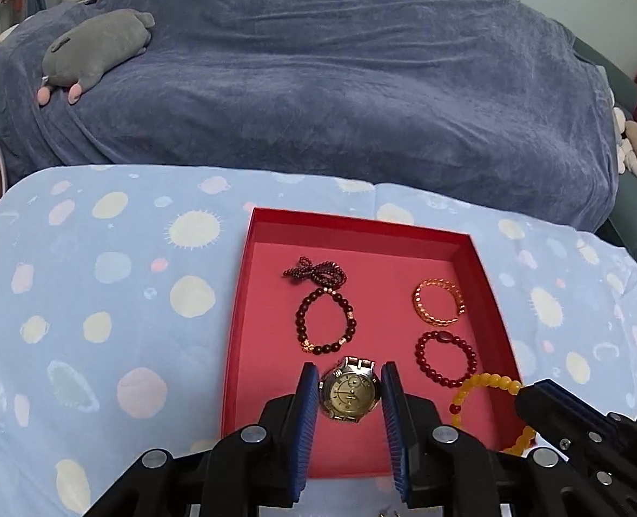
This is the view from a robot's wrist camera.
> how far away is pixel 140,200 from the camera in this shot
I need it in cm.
around 38 cm
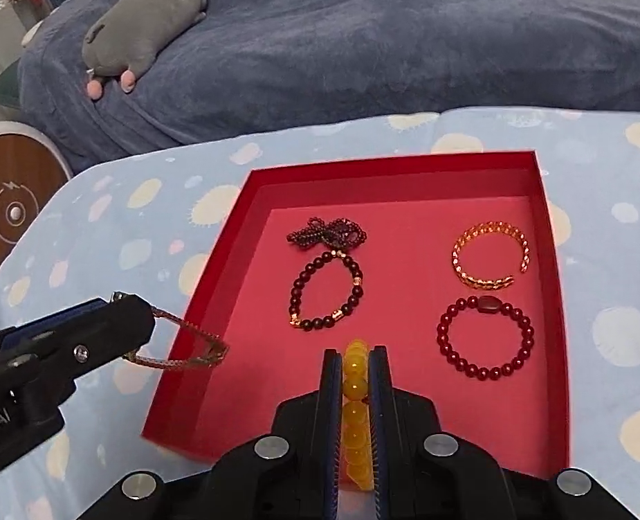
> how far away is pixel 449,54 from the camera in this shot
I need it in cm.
around 72 cm
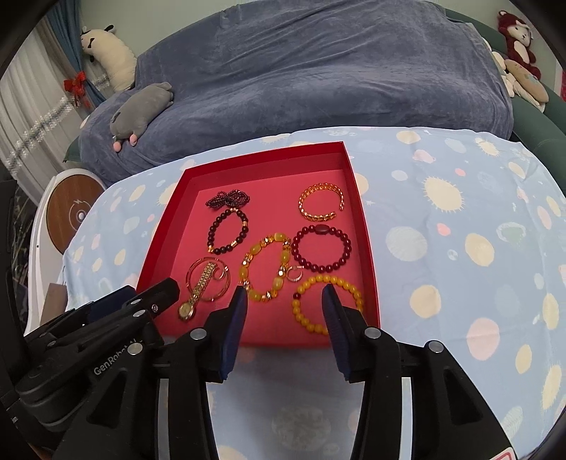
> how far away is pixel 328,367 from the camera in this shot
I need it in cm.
around 17 cm
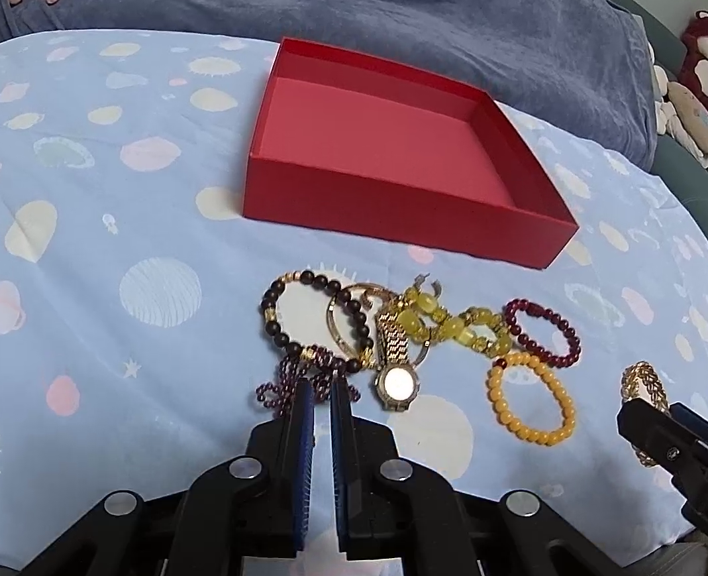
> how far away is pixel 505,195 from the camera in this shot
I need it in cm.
around 36 cm
